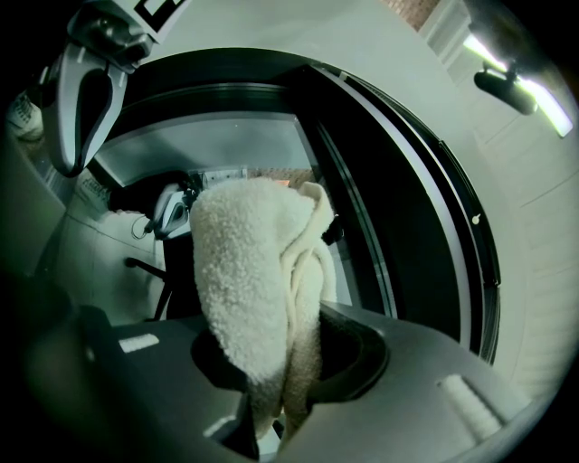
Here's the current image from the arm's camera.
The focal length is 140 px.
Where along the depth axis is the cloth seen at (257, 297), counting from the camera? No need to be exact.
=> roughly 0.06 metres
How far is the spot at (330, 268) located from the spot at (261, 297)? No need to be exact.
=> roughly 0.05 metres
What is the depth value of the spot at (317, 214)? No need to be exact.
=> roughly 0.08 metres
whats closer to the camera the spot at (326, 266) or the spot at (261, 297)
=> the spot at (261, 297)
What's the camera's distance to the spot at (330, 268)? No need to be exact.
=> roughly 0.09 metres
